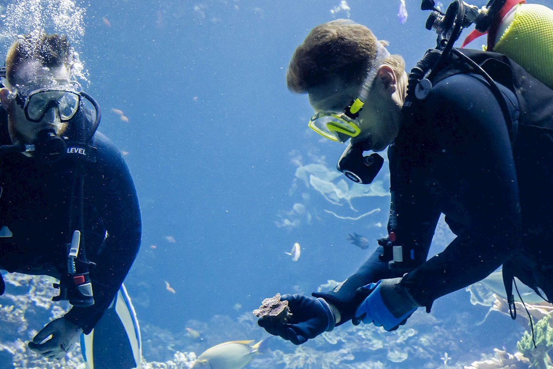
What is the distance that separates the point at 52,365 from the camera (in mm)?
7872

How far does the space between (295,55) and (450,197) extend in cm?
89

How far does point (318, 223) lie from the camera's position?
76.4ft

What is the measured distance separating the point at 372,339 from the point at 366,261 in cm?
1123

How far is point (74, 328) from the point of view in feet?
9.44

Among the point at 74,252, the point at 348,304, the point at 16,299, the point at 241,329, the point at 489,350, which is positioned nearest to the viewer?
the point at 348,304

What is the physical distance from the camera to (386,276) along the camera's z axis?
2.51 metres

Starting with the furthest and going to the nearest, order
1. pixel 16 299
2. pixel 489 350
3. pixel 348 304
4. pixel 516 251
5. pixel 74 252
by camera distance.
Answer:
1. pixel 489 350
2. pixel 16 299
3. pixel 74 252
4. pixel 348 304
5. pixel 516 251

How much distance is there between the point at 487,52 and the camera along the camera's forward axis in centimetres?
203

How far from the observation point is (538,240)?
201 cm

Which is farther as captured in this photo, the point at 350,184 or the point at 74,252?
the point at 350,184

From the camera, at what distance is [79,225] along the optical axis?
2.95 meters

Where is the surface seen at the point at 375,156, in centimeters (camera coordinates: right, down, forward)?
(45, -12, 218)

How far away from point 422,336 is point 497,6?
1266cm

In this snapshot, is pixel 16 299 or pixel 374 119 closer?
pixel 374 119

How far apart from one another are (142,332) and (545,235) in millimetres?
17332

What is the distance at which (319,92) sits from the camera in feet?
6.55

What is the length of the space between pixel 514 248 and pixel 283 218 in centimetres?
2259

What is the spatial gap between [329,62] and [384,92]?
270mm

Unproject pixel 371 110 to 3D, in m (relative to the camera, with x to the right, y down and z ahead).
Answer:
(0.39, -0.30, 1.99)

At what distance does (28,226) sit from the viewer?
3.06m

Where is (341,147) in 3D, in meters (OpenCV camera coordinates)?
(3.10, -1.71, 22.85)
